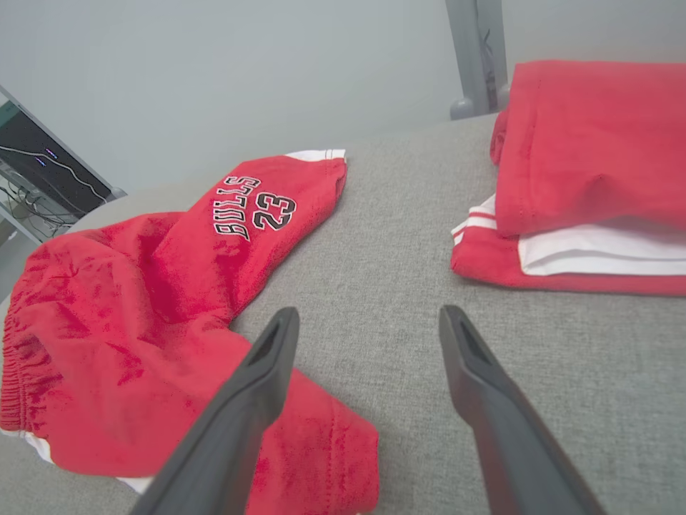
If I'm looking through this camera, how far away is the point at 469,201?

23.3 centimeters

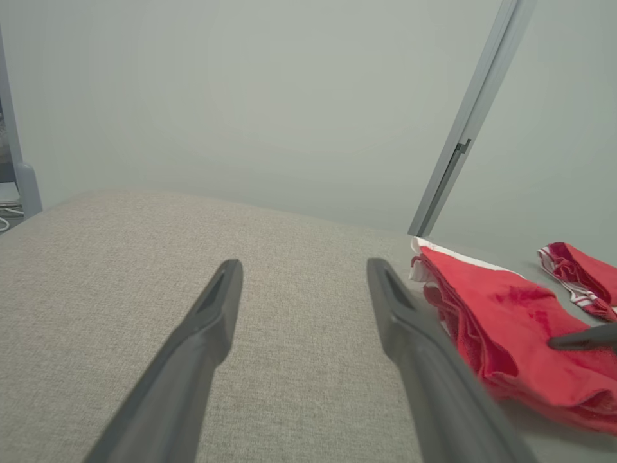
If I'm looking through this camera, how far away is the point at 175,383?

6.1 centimeters

